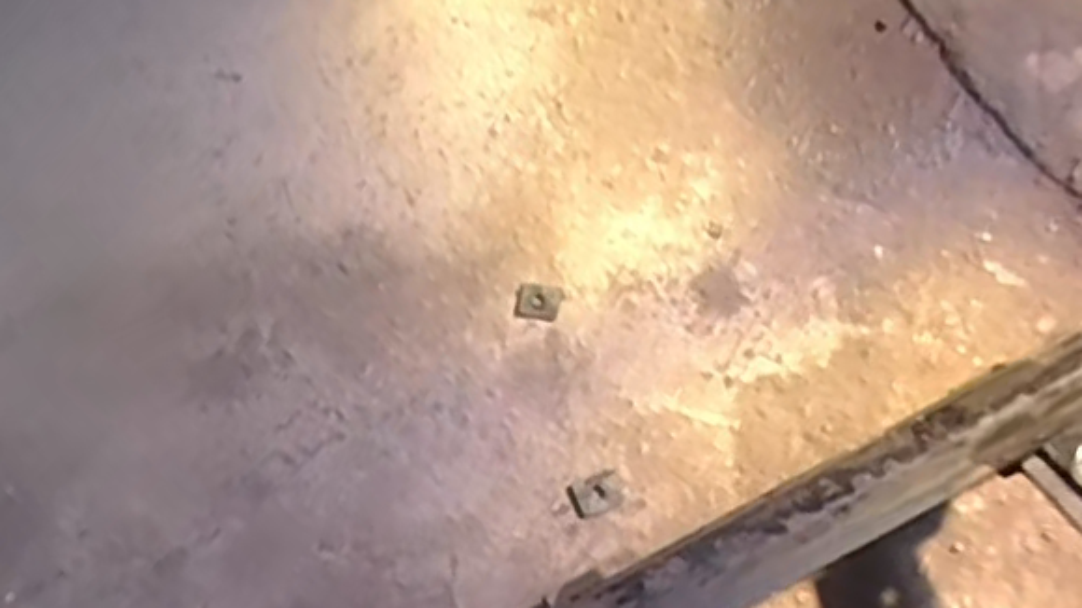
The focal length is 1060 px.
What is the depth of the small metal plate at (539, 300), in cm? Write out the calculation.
Opposite edges: (516, 292), (562, 300)
Real span ≈ 4.1 cm
Span in pixels = √((562 - 516)² + (300 - 292)²) = 47 px
Depth = focal length · real span / span in pixels = 1060 · 4.1 / 47 = 92.5 cm
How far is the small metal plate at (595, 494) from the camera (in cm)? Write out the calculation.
Opposite edges: (572, 504), (623, 484)
Real span ≈ 4.4 cm
Span in pixels = √((623 - 572)² + (504 - 484)²) = 55 px
Depth = focal length · real span / span in pixels = 1060 · 4.4 / 55 = 84.8 cm
